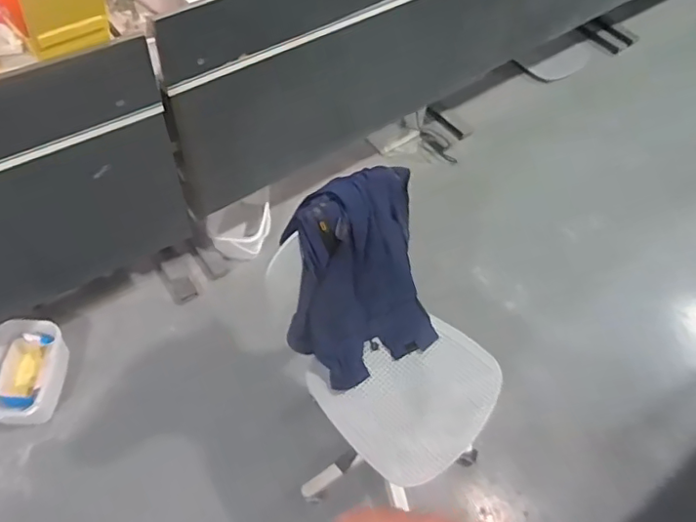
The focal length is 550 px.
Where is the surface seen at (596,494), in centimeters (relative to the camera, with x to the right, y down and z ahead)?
(74.9, 70.3, 167.7)

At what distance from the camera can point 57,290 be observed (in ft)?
6.16

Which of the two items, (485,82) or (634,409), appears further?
(485,82)

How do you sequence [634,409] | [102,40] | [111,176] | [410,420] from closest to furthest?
[102,40] < [410,420] < [634,409] < [111,176]

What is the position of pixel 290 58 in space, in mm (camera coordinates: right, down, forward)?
(-194, -681, 1848)

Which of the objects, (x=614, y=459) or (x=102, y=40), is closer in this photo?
(x=102, y=40)

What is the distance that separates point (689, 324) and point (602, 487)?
63.0 cm

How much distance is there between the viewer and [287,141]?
76.25 inches

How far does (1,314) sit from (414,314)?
1.40 meters

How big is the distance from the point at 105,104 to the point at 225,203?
658 mm

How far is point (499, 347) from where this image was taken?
6.060 ft

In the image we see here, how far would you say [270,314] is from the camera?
5.428 ft

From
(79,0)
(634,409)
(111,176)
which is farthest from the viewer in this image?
(111,176)

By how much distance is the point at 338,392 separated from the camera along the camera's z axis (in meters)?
1.17

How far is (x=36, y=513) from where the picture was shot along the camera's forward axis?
1550 mm

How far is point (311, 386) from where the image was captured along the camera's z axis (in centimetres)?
116.4

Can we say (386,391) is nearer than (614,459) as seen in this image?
Yes

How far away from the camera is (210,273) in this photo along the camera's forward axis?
1.84m

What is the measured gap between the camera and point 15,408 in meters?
1.58

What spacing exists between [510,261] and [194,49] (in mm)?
1248

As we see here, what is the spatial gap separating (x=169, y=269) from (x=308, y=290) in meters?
0.91

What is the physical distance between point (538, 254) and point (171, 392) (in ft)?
4.39

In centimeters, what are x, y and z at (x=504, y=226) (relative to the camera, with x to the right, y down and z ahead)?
(56.2, -12.3, 200.9)
